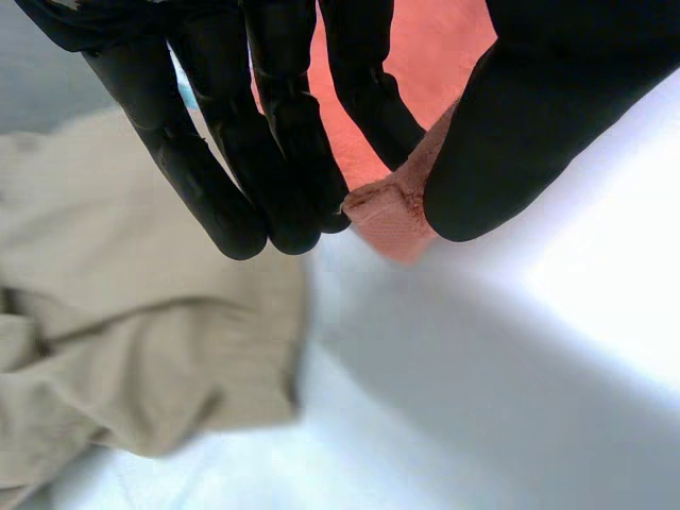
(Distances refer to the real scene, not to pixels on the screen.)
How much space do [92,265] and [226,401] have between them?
0.397 ft

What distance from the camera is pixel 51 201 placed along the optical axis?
277mm

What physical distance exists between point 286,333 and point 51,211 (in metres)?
0.176

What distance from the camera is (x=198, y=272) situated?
265mm

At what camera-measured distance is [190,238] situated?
273 millimetres

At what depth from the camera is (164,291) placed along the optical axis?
0.259 metres

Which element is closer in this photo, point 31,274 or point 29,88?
point 31,274

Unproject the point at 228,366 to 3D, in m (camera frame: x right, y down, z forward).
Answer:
(-0.067, 0.064, 0.249)

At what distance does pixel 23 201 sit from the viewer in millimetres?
277

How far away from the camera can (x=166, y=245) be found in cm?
27.1

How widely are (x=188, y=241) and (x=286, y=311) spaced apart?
81mm

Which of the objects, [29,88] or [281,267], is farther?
[29,88]

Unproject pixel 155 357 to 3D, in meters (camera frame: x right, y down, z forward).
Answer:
(-0.110, 0.059, 0.247)

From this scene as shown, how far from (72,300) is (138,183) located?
88mm

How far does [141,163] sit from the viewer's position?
296 mm

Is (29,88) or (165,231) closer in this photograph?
(165,231)

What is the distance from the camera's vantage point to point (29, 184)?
28.5 cm

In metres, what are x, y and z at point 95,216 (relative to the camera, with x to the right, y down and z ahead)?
(-0.163, -0.028, 0.274)

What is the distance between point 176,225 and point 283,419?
0.466ft

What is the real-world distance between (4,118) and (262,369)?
59.9cm

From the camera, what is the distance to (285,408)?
0.244 meters
